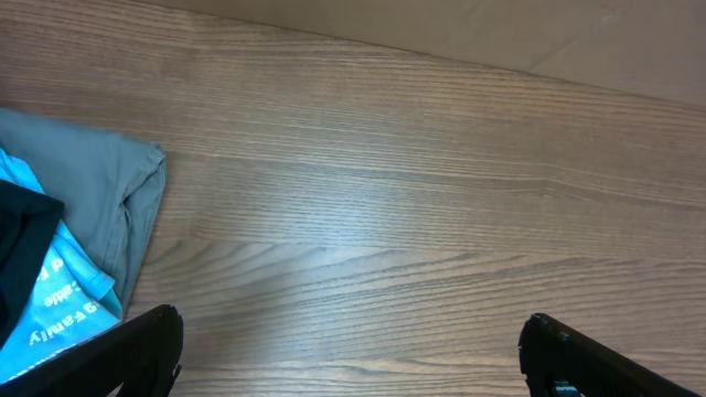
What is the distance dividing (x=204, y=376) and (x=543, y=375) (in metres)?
0.347

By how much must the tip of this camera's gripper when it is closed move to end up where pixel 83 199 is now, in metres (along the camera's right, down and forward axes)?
(-0.212, -0.034, 0.183)

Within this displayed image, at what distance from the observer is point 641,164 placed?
537 mm

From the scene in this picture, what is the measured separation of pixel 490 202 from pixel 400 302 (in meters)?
0.174

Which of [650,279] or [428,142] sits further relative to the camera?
[650,279]

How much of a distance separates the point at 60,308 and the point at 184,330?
11.1cm

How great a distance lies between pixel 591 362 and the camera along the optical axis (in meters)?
0.069

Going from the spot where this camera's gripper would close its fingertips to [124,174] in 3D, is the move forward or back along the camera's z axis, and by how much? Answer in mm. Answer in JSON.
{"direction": "forward", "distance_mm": 189}

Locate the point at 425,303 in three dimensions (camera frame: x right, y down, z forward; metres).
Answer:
(0.082, 0.121, 0.414)

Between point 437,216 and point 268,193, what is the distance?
20.2cm

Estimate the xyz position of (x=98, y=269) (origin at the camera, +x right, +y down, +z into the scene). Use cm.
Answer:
(-20.0, 5.5, 27.7)

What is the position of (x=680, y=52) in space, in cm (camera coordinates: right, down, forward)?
(39.9, -18.0, 43.5)

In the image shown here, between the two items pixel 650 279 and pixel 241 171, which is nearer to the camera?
pixel 241 171

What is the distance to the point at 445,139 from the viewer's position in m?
0.457

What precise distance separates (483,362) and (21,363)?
43.1cm

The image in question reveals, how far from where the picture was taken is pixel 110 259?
28.8 centimetres

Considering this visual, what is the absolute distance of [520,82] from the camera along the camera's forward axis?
0.503 meters

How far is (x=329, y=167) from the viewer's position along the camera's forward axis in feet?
1.353

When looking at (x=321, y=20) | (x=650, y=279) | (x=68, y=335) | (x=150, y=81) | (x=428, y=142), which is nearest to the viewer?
(x=68, y=335)

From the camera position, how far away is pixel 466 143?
1.523ft

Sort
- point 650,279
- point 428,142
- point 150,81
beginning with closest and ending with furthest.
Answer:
point 150,81
point 428,142
point 650,279

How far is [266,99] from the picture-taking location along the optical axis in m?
0.407

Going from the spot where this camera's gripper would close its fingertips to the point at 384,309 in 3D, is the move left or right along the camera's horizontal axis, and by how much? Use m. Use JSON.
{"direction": "right", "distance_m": 0.035}

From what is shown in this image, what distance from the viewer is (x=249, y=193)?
38.5 centimetres

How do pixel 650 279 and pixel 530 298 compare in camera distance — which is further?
pixel 650 279

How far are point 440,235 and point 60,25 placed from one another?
0.468 meters

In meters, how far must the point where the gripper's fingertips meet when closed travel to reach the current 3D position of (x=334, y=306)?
0.304
